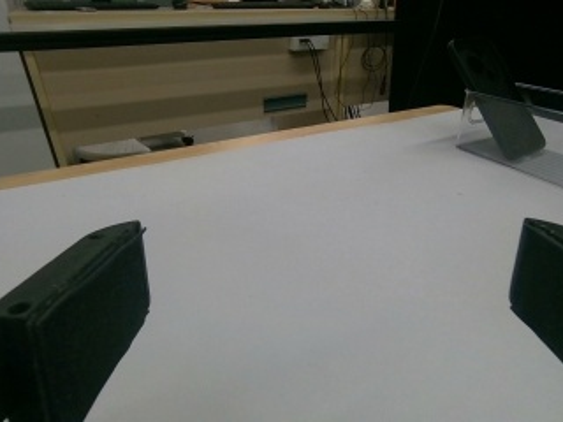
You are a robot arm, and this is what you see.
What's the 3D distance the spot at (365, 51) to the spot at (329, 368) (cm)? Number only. 176.2
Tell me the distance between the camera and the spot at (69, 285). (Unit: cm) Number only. 6.4
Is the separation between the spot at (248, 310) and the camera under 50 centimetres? yes
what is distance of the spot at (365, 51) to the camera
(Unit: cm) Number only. 172.6
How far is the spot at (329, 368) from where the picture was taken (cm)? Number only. 20.2
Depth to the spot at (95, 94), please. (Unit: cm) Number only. 132.5
